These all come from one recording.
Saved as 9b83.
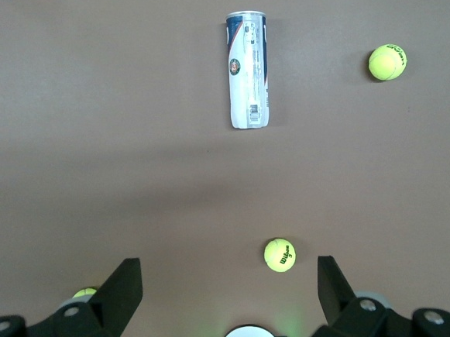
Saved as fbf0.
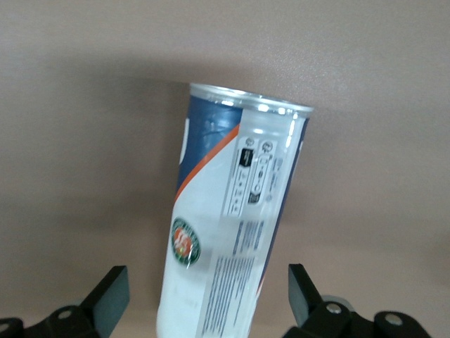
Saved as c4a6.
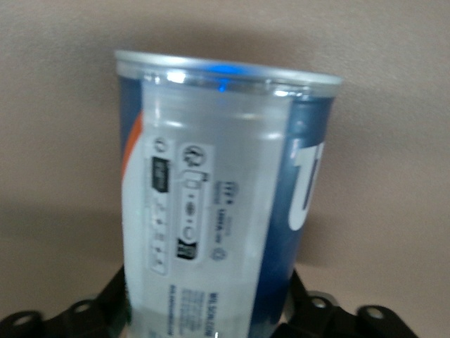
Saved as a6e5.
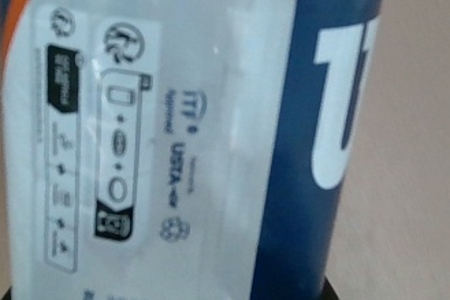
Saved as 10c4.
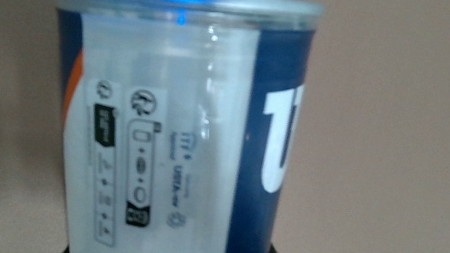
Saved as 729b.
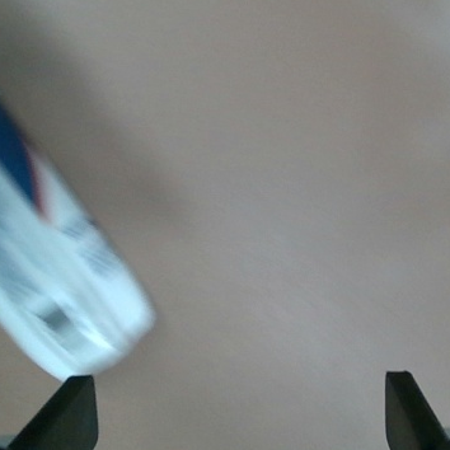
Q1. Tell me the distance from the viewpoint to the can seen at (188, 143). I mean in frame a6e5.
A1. 8.9 cm

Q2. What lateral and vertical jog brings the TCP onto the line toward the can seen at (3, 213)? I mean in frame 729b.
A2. 13.5 cm left, then 4.2 cm up

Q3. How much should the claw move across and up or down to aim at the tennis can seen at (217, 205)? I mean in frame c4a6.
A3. 0.7 cm right, then 5.6 cm up

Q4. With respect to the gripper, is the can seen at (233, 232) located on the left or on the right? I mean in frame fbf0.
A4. Right

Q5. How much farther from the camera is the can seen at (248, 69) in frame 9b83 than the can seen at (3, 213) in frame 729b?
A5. 27.9 cm

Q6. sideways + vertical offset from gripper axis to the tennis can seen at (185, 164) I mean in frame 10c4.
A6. 0.8 cm right, then 5.8 cm up

